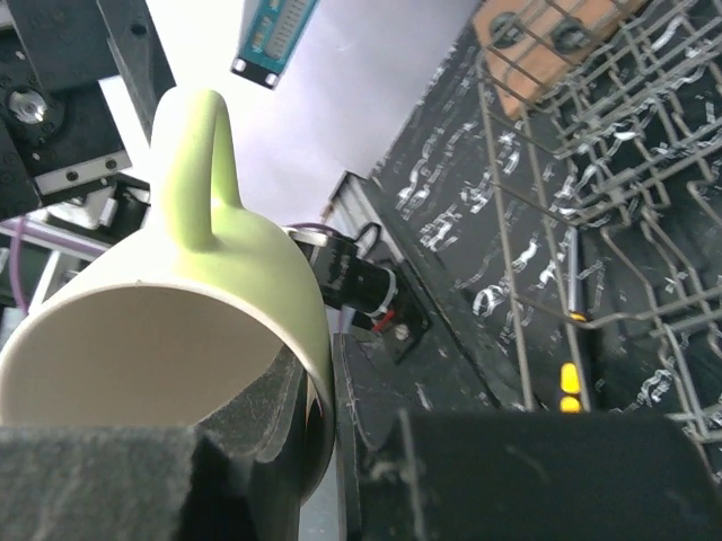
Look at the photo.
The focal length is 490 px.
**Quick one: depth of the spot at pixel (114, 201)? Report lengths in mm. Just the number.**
545

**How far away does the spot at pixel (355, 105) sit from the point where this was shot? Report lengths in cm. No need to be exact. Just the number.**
81

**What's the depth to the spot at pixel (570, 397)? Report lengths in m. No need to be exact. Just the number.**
0.35

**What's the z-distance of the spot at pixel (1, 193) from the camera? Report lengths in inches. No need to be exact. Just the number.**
9

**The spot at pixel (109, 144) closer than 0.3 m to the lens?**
Yes.

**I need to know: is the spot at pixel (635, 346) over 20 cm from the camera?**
Yes.

